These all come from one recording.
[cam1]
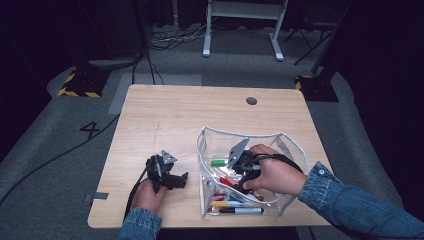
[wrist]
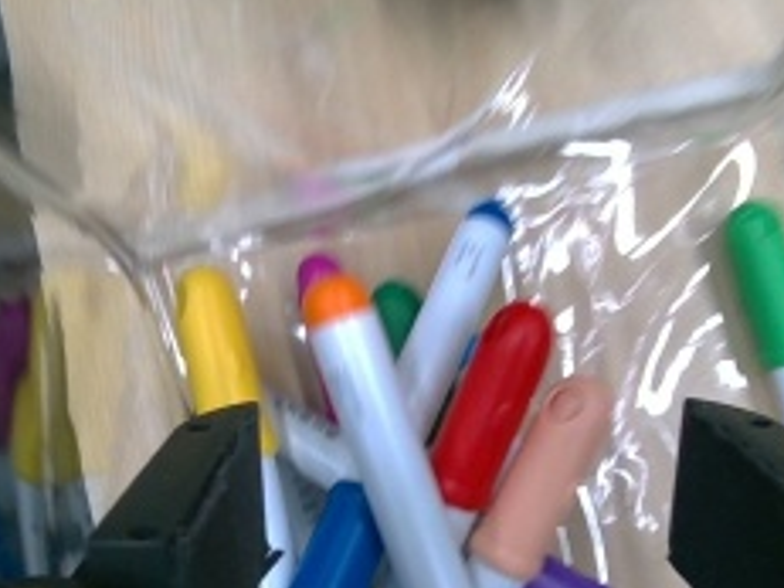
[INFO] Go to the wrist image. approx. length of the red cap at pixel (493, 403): 4.6 cm
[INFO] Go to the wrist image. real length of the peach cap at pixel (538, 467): 4.7 cm
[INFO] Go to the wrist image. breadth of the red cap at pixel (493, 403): 1.6 cm
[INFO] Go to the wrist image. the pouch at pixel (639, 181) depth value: 21.8 cm
